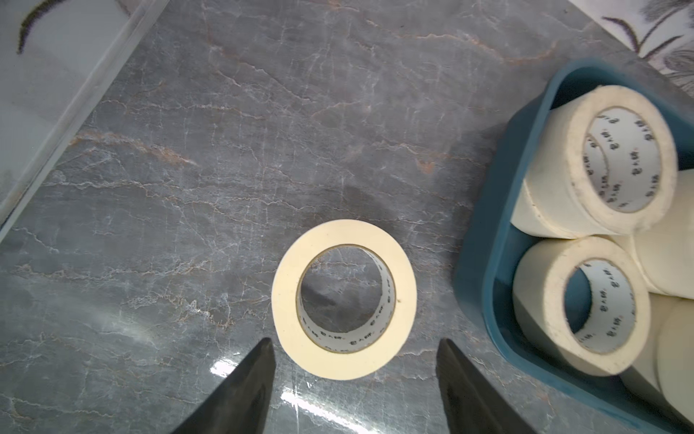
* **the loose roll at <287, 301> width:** 12 cm
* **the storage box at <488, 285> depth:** 17 cm
